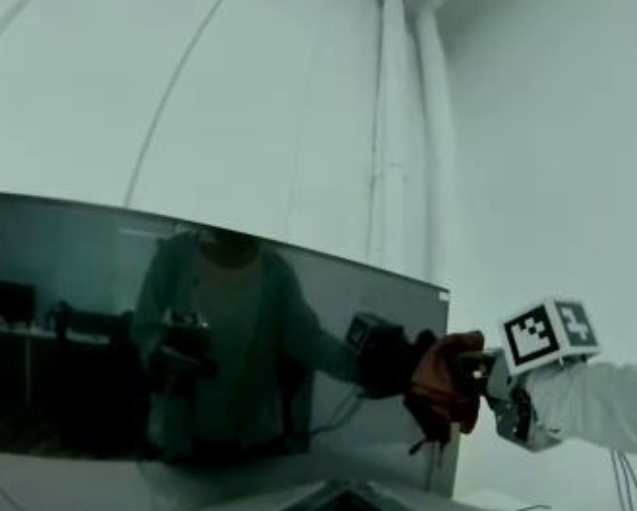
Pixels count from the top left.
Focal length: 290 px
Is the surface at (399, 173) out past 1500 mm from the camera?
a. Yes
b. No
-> b
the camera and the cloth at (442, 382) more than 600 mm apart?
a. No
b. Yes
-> a
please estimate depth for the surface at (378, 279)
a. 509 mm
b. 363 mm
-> b
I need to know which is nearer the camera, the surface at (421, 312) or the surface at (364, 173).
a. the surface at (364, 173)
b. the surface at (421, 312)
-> b
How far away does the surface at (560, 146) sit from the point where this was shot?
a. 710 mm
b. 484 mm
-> a
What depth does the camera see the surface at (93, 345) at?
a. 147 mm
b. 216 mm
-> b
